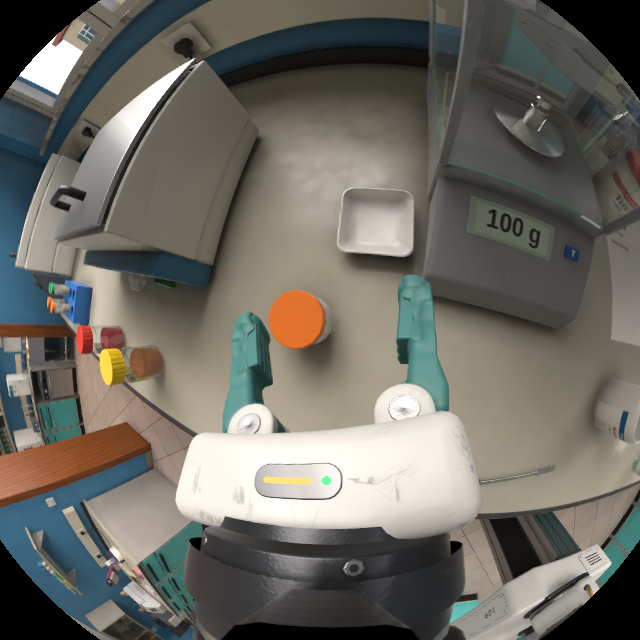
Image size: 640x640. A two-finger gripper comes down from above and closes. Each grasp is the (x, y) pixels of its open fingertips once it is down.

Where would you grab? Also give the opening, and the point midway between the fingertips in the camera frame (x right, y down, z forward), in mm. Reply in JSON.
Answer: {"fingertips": [[338, 223], [417, 228]], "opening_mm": 90, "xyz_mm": [64, -105, 239]}

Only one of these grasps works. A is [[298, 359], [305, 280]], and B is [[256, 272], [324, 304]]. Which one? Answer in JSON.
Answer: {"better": "A", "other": "finger_hits_object"}

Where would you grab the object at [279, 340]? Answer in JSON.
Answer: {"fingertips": [[303, 355], [308, 284]]}

